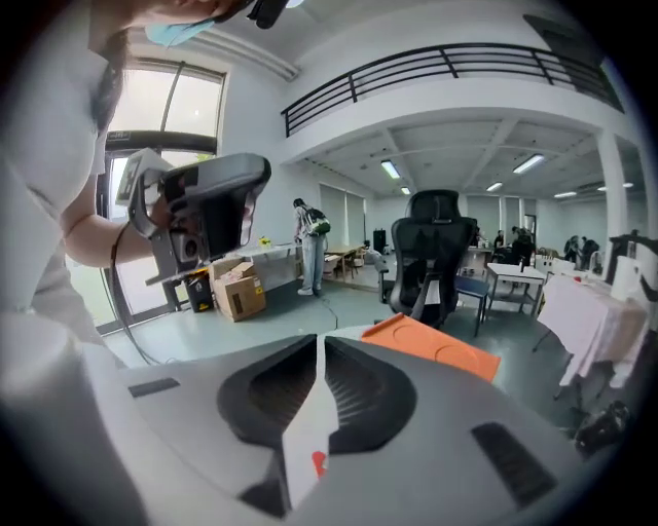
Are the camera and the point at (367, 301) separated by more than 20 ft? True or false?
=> False.
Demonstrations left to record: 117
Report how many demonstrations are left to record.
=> 117 demonstrations
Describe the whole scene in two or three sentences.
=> This is a wide fisheye view of a large white room with a green-grey floor, tall windows and a balcony with a black railing. A person in white holds a dark handheld device on the left, while a black office chair, tables and several other people are farther back. A flat orange object lies just beyond the gripper.
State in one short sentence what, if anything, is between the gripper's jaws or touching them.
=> A pale, pointed strip with a small red mark appears between the dark jaws.
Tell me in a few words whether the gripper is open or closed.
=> Nearly closed
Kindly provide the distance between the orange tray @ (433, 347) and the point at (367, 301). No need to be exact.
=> Around 7 ft.
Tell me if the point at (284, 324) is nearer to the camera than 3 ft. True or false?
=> False.
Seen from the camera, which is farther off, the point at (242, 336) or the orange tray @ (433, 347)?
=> The point at (242, 336).
